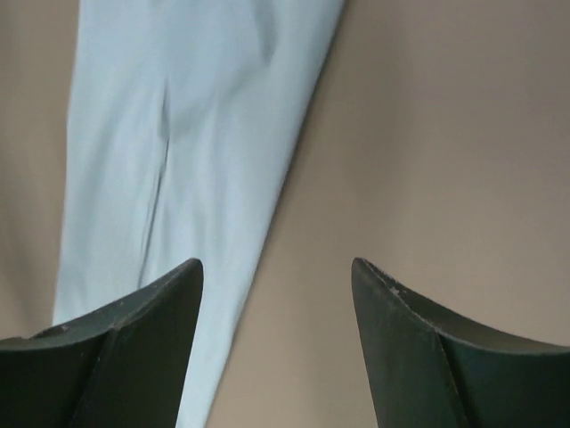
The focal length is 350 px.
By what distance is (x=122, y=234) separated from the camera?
1.201ft

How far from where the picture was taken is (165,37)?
0.931 feet

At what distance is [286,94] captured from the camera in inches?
10.13

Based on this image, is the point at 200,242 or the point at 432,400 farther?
the point at 200,242

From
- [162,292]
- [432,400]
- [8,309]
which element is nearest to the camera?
[432,400]

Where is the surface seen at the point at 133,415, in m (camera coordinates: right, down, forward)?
(-0.035, 0.045, 0.079)

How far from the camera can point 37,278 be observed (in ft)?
1.547

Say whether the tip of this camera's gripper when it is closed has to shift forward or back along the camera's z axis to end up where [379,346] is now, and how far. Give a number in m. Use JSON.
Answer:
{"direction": "back", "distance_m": 0.041}

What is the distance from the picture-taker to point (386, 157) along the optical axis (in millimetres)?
246

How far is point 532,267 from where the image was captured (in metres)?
0.226

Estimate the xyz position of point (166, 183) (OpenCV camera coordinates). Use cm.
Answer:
(-10.8, -3.1, 32.0)

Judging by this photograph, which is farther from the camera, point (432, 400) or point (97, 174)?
point (97, 174)

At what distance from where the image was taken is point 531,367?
45 millimetres

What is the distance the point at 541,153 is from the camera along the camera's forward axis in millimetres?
209

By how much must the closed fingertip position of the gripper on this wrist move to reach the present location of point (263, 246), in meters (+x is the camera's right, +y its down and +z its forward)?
(-0.015, 0.005, 0.151)

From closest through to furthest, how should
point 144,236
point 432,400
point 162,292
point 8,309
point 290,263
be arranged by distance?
point 432,400 → point 162,292 → point 290,263 → point 144,236 → point 8,309

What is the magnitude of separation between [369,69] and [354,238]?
12.1 cm

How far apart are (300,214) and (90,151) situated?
23.6cm

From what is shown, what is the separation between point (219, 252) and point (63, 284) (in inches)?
10.57

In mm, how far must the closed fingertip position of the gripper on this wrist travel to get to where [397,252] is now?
141

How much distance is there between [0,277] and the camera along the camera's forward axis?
0.513 metres

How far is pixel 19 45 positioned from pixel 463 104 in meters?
0.439

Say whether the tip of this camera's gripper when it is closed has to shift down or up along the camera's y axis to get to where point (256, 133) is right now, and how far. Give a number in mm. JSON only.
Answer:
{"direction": "up", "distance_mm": 85}

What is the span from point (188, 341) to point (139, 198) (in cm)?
25.0

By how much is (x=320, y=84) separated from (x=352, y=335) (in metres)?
0.203

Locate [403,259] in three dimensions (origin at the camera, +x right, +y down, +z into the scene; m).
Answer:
(0.088, 0.032, 0.259)

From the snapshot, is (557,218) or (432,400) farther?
(557,218)
